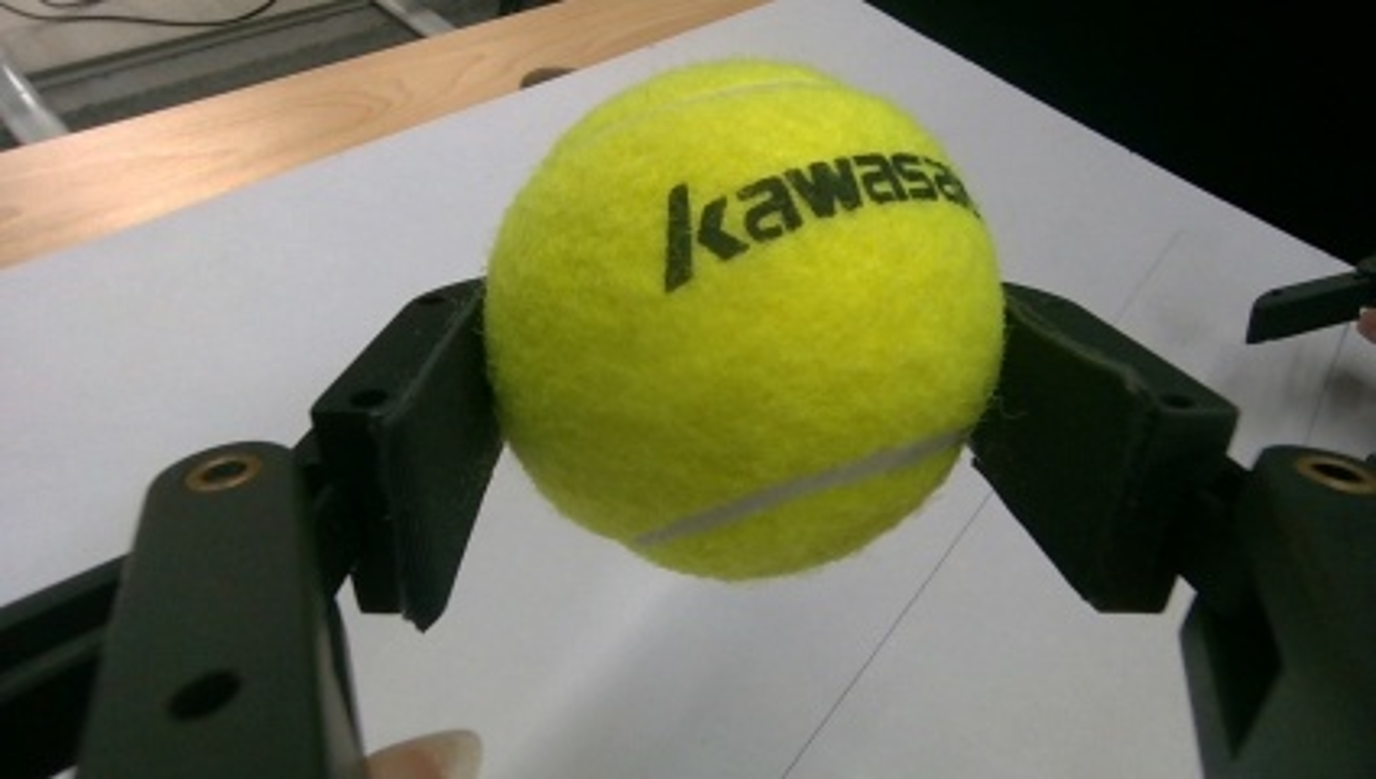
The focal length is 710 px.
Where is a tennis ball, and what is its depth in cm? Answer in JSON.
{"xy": [741, 319], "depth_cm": 7.4}
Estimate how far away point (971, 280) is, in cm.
8.2
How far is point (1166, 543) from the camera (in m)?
0.08
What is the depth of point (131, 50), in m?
1.43
